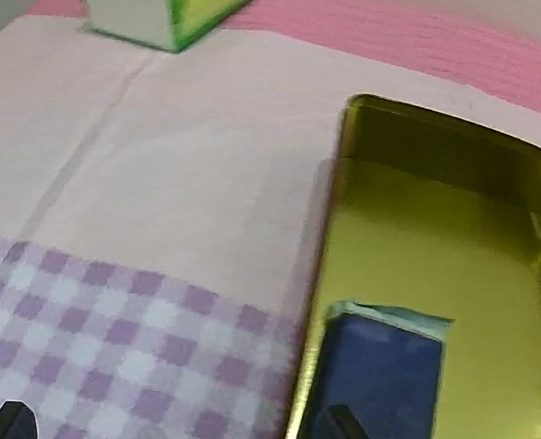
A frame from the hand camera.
In this photo, of the spot at pixel (467,399) and the spot at pixel (273,133), the one closer to the camera is the spot at pixel (467,399).
When the spot at pixel (495,261) and the spot at pixel (408,338) are compared by camera distance, the farther is the spot at pixel (495,261).
The z-distance from the camera to the spot at pixel (99,261) is 214 mm.
From the spot at pixel (182,97) to the spot at pixel (273,133) it is 69 mm.
The direct distance between the spot at pixel (495,261) and the spot at pixel (408,338) works out to 91 mm.
